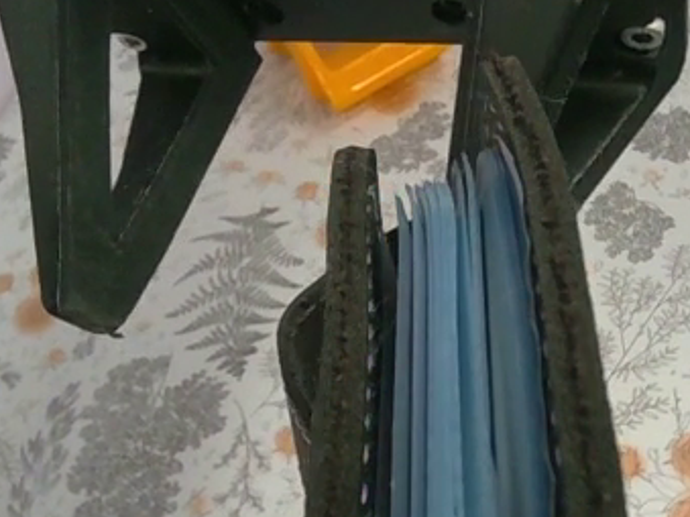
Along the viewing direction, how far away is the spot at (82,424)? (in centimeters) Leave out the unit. 60.6
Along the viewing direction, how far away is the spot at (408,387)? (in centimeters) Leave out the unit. 6.2
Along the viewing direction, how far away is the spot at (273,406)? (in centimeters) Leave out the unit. 57.0
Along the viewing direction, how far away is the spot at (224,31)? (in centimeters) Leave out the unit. 18.1
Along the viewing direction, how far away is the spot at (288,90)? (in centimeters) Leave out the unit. 78.7
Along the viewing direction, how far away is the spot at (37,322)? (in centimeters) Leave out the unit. 68.2
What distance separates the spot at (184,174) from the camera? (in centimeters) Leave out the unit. 17.0
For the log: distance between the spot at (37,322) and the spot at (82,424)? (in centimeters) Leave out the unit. 11.2
